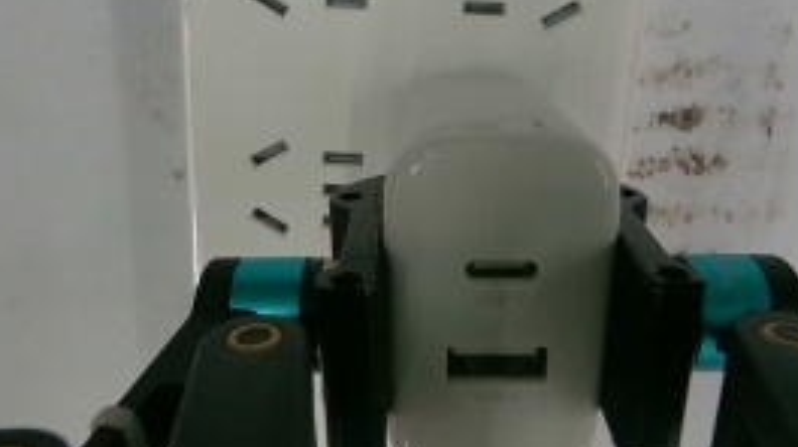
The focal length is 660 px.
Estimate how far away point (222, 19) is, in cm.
12.1
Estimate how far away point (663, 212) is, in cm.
16.1
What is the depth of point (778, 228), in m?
0.16
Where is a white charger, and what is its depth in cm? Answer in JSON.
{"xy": [500, 194], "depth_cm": 8.6}
